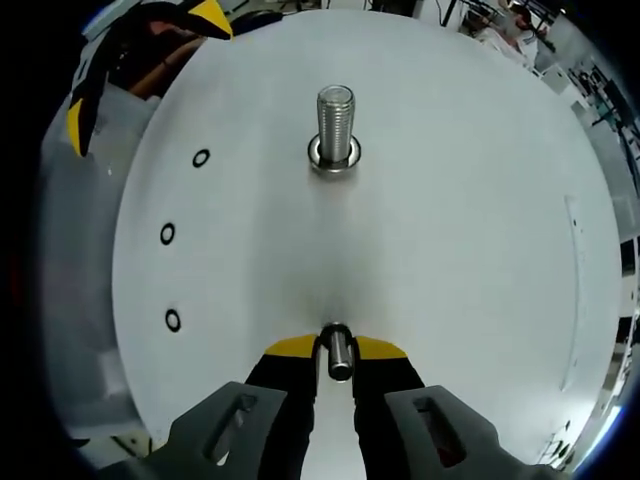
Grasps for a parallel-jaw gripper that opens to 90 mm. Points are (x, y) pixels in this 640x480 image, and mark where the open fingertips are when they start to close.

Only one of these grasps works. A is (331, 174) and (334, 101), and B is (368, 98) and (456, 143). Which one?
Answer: A

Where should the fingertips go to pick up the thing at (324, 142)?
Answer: [[300, 132], [369, 134]]

